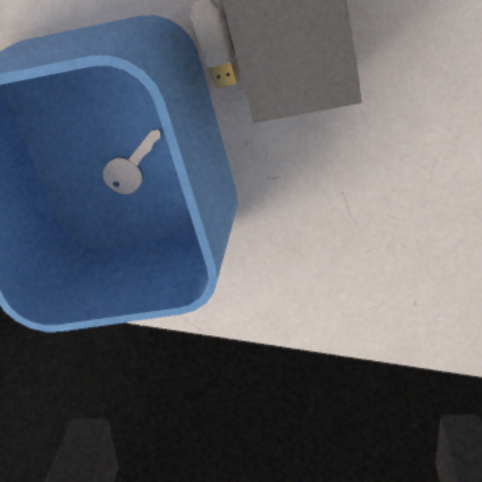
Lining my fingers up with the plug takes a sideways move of 0.039 m left.
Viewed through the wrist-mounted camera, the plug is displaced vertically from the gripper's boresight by 0.042 m up.
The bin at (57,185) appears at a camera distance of 0.386 m.
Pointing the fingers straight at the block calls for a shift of 0.000 m right and 0.057 m up.
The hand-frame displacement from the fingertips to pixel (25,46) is 0.133 m left, 0.042 m up and 0.214 m forward.
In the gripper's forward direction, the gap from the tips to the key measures 0.230 m.
